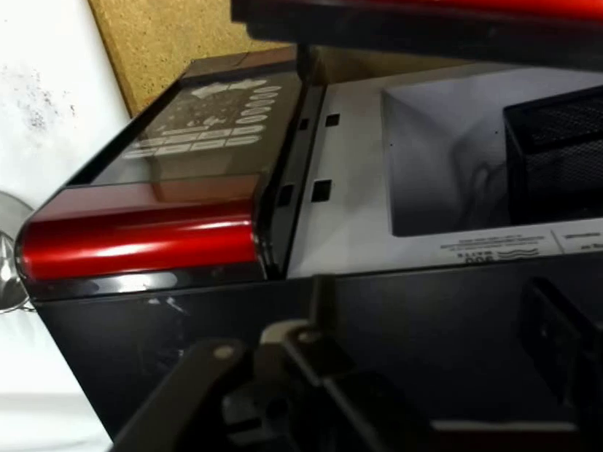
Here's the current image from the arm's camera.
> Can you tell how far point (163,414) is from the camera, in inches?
4
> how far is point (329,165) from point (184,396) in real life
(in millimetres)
194
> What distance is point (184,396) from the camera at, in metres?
0.10
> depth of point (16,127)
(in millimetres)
504
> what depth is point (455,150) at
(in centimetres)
38
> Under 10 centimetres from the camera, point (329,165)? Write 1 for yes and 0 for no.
0
